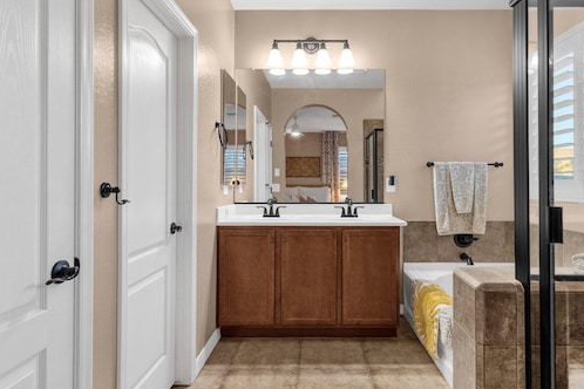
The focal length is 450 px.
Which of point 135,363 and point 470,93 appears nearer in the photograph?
point 135,363

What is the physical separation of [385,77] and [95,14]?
269 cm

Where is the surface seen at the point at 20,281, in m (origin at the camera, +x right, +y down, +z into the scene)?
(-0.68, 0.22, 1.19)

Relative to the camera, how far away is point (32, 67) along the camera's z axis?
47.0 inches

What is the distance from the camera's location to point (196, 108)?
99.0 inches

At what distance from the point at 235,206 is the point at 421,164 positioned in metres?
1.58

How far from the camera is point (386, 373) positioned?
2672 mm

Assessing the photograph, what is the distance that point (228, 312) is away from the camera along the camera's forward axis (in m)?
3.23

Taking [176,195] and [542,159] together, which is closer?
[542,159]

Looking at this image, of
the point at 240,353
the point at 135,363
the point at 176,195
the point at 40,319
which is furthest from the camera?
the point at 240,353

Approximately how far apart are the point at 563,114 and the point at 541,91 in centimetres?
14

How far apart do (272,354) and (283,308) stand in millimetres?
332

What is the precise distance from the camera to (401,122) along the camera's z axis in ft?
12.3

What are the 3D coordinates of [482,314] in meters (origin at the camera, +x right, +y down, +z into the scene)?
(0.65, 0.41, 1.53)

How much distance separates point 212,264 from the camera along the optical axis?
10.2 ft

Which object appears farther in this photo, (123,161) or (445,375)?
(445,375)

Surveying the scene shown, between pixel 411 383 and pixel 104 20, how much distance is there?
2.31 metres

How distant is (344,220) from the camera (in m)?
3.22

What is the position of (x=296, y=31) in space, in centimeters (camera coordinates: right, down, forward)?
(4, -138, 379)

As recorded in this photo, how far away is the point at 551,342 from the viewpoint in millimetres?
1394

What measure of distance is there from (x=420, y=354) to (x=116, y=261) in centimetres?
208

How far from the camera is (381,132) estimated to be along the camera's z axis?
375cm

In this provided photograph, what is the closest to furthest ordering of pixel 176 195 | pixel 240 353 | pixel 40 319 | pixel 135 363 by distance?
1. pixel 40 319
2. pixel 135 363
3. pixel 176 195
4. pixel 240 353
